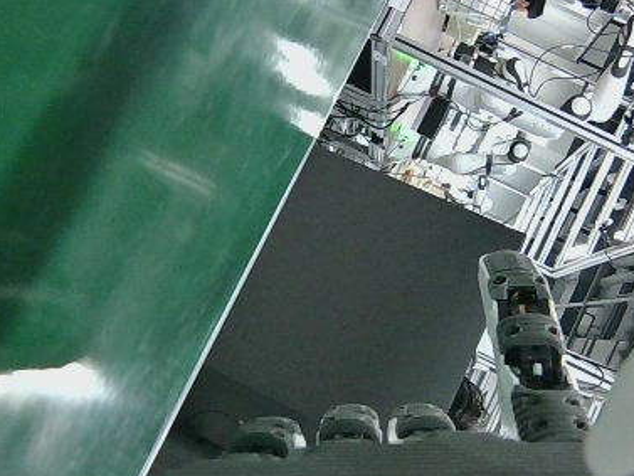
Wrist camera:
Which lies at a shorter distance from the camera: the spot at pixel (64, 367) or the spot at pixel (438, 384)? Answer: the spot at pixel (64, 367)
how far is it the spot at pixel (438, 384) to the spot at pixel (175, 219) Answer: roughly 48.2 cm
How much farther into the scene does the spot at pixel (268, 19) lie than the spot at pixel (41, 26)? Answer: roughly 7.2 cm
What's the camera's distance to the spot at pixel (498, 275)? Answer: roughly 21.9 cm
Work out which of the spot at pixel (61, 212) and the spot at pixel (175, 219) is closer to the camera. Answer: the spot at pixel (61, 212)
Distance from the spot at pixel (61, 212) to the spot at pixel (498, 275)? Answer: roughly 14.5 cm
